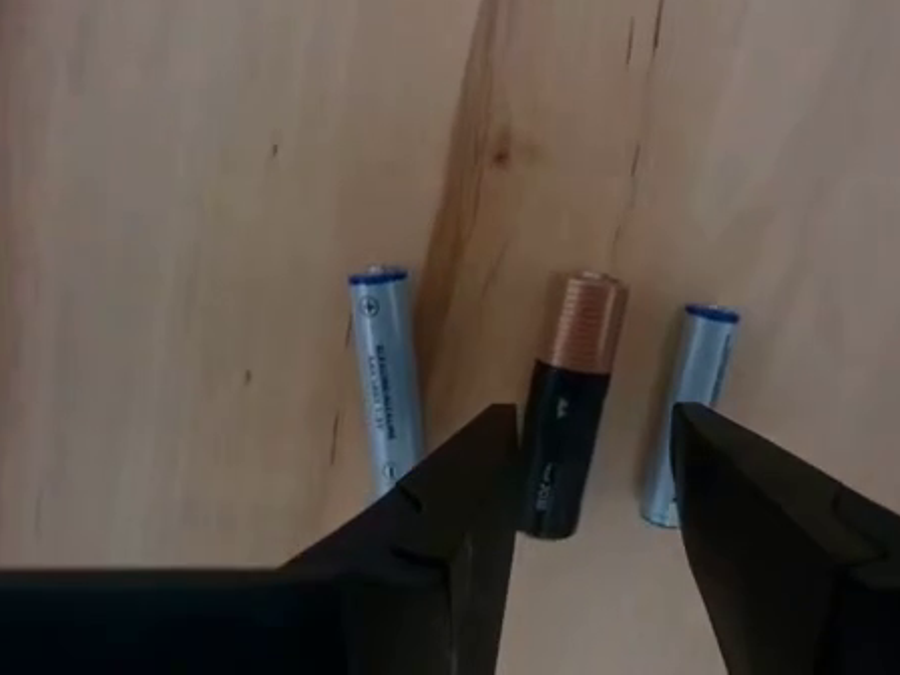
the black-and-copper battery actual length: 49 mm
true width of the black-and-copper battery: 14 mm
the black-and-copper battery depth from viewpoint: 115 mm
